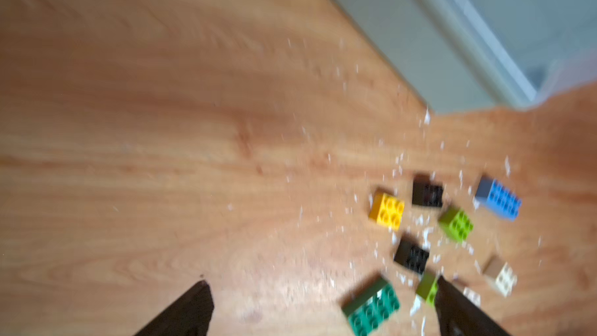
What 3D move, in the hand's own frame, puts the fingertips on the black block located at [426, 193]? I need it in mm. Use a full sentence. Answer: The fingertips will meet the black block located at [426, 193] after a gripper-frame move of 139 millimeters to the right, 71 millimeters down and 179 millimeters forward.
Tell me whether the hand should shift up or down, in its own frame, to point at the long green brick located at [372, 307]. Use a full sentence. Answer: In the gripper's frame, the vertical direction toward the long green brick located at [372, 307] is down.
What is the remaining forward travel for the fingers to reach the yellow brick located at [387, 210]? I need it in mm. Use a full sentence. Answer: Along where the gripper points, the separation between its tips and the yellow brick located at [387, 210] is 155 millimeters.
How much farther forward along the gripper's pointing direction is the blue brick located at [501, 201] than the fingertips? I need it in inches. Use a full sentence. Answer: The fingertips would come level with the blue brick located at [501, 201] after a forward move of 8.2 inches.
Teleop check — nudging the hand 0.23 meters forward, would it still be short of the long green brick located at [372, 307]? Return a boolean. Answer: false
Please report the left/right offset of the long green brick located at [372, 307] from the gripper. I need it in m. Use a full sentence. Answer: Measured left/right from the fingertips, the long green brick located at [372, 307] sits 0.060 meters to the right.
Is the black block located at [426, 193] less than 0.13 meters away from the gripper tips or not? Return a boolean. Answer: false
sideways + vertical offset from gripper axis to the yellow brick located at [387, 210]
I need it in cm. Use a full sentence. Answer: To line the gripper up with the yellow brick located at [387, 210] in its own frame, it should move 8.2 centimeters to the right and 7.7 centimeters down.
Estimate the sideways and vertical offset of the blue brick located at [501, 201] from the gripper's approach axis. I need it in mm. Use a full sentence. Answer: The in-plane displacement from the gripper axis to the blue brick located at [501, 201] amounts to 269 millimeters to the right and 104 millimeters down.
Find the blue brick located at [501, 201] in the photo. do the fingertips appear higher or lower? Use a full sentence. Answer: In the photo, the fingertips appear lower than the blue brick located at [501, 201].
